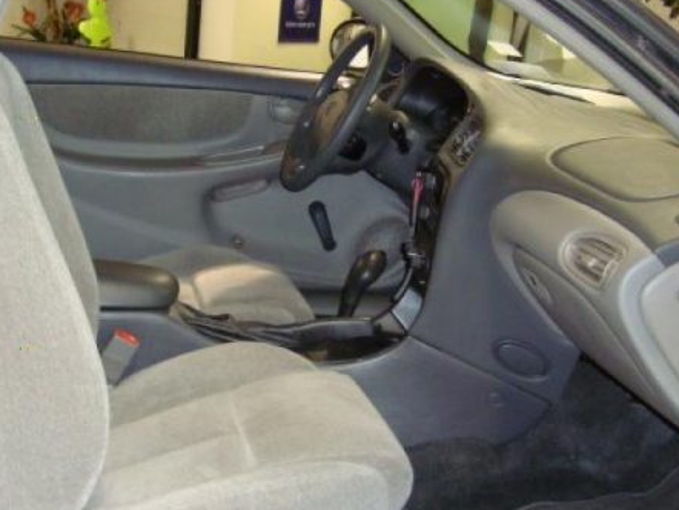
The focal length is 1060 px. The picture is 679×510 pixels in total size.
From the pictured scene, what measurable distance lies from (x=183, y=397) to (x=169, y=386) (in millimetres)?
46

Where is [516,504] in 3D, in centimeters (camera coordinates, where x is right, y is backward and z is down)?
(37, -224, 53)

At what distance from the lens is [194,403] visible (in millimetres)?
1770

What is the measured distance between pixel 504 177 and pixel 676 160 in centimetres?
34

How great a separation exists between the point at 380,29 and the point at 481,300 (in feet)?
2.25

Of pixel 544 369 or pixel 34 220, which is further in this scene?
pixel 544 369

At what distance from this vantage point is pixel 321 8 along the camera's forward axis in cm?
808

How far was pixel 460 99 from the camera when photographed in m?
2.57

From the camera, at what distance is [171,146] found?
306cm

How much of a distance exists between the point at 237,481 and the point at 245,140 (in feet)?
5.89

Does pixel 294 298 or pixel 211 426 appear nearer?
pixel 211 426

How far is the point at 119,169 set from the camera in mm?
2987

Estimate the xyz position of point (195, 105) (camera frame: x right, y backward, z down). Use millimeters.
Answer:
(-416, -3070, -433)

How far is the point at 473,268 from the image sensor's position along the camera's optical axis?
7.53 ft

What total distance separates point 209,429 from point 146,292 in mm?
554

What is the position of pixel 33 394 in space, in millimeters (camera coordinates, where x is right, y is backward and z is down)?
(-383, -1320, 174)

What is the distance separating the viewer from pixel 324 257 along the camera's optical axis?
10.1ft

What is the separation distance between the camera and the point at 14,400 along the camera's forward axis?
1.32m

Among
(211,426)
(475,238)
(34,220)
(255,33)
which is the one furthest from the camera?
(255,33)

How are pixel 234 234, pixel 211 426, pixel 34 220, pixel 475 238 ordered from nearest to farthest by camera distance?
1. pixel 34 220
2. pixel 211 426
3. pixel 475 238
4. pixel 234 234

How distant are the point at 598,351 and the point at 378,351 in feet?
1.78

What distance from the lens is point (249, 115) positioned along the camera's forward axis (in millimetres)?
3103

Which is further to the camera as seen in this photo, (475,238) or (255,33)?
(255,33)
